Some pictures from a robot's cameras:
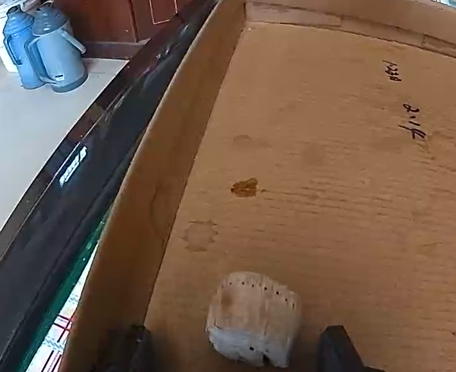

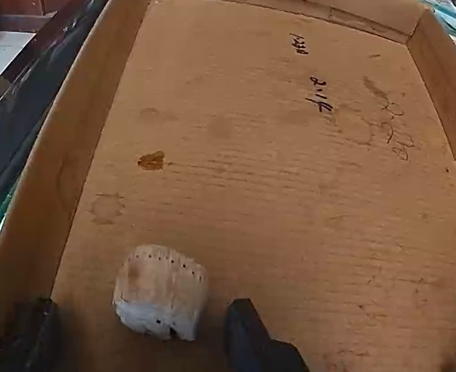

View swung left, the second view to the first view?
Yes

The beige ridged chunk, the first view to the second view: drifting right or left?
Left

